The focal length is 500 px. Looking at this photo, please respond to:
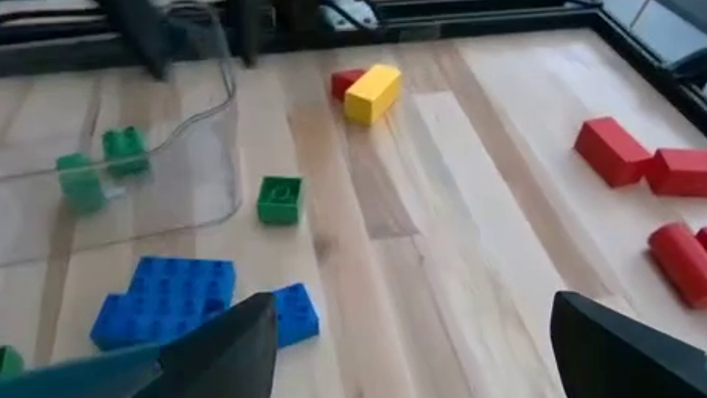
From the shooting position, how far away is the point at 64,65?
55.6 centimetres

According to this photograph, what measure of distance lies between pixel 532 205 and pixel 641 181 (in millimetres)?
110

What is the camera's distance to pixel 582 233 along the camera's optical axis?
398mm

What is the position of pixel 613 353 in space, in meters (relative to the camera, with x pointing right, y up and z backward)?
(0.043, -0.026, -0.080)

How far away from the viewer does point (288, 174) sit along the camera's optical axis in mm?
443

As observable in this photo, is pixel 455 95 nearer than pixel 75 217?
No

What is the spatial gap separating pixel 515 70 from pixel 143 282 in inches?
17.73

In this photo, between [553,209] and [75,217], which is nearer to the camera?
[75,217]

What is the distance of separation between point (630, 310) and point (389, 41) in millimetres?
405

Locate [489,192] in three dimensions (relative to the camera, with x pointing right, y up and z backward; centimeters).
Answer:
(11.8, 0.5, -42.9)

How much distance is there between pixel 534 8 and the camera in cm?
66.6

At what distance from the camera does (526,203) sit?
42.0 centimetres

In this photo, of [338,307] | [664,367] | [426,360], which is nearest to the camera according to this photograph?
[664,367]

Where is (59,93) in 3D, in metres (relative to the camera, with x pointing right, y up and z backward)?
(-0.304, 0.108, -0.528)

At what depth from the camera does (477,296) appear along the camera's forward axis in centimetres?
35.3

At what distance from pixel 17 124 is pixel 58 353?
276mm

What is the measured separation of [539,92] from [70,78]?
50.5 cm

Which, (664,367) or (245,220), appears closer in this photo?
(664,367)

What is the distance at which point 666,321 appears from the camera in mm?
339

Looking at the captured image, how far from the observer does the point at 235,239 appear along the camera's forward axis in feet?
1.271

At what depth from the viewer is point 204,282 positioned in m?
0.337

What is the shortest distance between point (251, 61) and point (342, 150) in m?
0.232

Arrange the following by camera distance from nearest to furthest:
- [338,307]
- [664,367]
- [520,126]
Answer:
[664,367] < [338,307] < [520,126]
